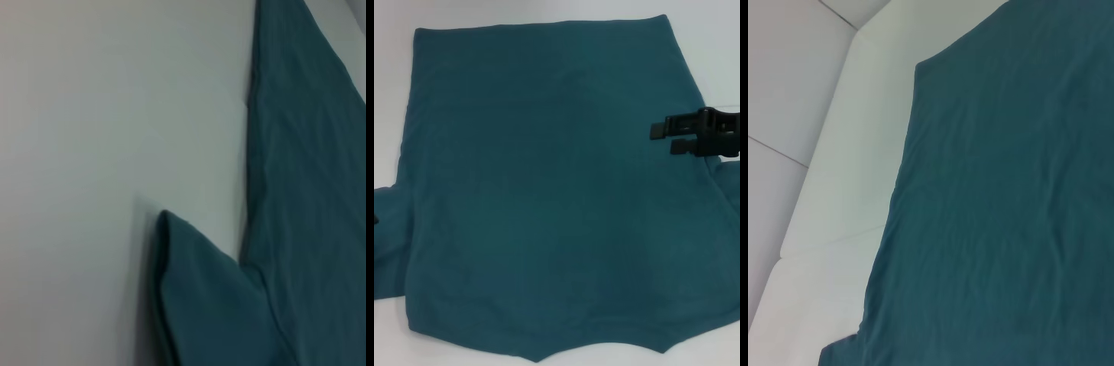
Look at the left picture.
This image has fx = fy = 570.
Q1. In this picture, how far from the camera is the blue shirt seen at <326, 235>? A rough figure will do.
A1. about 42 centimeters

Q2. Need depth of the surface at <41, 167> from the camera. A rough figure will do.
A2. about 20 centimeters

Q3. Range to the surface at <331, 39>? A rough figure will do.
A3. about 70 centimeters

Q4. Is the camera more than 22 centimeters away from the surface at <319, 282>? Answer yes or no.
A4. yes

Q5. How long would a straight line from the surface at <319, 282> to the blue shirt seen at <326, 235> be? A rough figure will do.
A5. about 6 centimeters

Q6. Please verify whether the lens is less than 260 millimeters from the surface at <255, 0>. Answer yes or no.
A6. no

